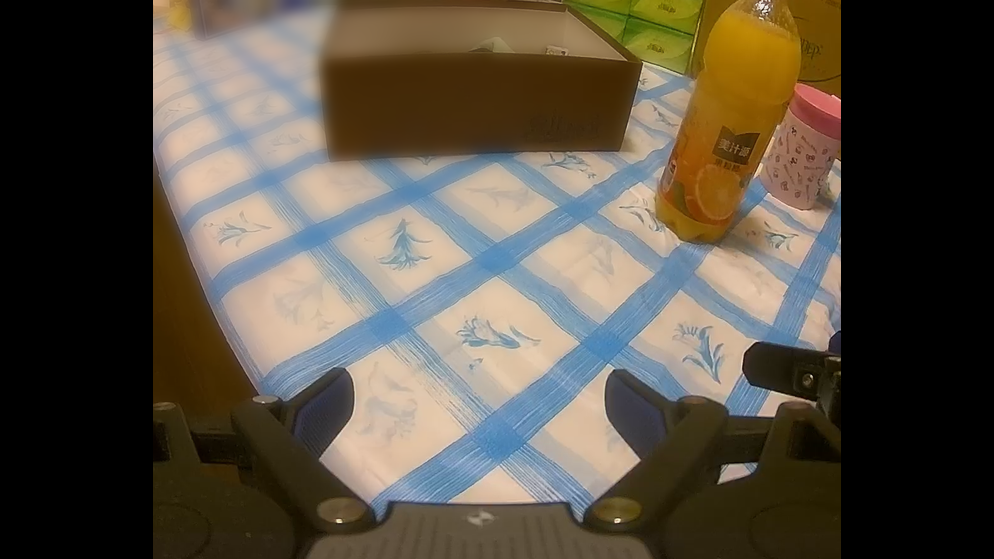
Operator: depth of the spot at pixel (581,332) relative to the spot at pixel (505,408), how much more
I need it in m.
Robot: about 0.050 m
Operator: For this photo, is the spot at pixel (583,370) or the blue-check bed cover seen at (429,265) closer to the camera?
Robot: the spot at pixel (583,370)
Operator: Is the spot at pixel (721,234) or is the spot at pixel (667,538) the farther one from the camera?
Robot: the spot at pixel (721,234)
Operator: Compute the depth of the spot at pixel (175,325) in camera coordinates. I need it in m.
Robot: about 0.892 m
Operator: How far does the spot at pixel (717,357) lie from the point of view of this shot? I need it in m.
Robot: about 0.339 m
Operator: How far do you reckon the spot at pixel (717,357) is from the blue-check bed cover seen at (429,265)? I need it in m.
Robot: about 0.244 m
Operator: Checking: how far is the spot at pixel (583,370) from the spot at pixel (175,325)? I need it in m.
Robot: about 0.978 m
